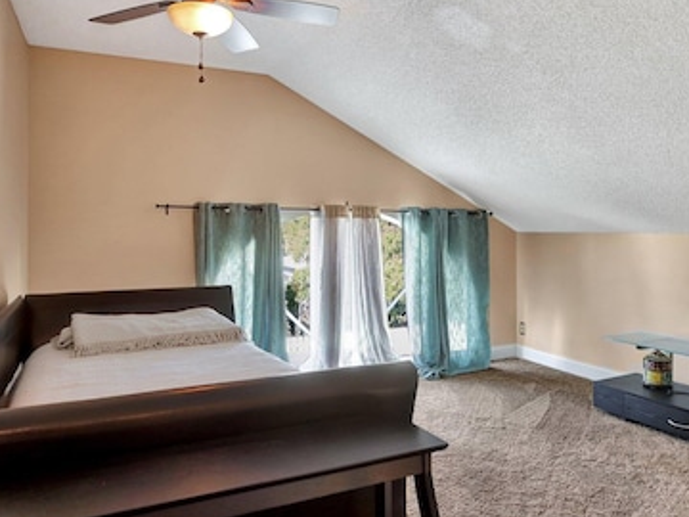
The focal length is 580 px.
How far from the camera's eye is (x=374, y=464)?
1.33 meters

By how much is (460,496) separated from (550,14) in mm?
2298

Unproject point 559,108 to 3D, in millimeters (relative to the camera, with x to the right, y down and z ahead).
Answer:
(1182, -823, 3062)

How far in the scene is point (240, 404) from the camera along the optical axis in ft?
4.77

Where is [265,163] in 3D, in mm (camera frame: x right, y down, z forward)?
(-618, -762, 4712)

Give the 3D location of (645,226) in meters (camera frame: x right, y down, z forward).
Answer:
(2.28, -0.24, 4.20)

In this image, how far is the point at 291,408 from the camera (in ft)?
4.97

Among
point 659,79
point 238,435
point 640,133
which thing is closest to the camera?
point 238,435

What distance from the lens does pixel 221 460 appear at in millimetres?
1339

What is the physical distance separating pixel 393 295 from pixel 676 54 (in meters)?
3.60

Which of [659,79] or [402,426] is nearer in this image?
[402,426]

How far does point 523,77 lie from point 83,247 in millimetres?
3160

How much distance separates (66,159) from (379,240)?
2455 mm

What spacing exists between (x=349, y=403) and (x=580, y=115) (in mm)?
2258

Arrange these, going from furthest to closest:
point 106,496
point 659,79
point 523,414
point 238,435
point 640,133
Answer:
1. point 523,414
2. point 640,133
3. point 659,79
4. point 238,435
5. point 106,496

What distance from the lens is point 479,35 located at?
9.08 ft

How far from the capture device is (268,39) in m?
3.75

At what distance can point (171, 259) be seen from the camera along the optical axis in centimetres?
447

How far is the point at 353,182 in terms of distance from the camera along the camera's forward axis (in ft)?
16.5

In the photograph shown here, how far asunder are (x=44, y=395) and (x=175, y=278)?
92.2 inches

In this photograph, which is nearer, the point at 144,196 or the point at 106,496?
the point at 106,496

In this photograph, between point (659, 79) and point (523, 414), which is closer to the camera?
point (659, 79)

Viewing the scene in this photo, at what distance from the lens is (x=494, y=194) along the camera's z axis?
490cm
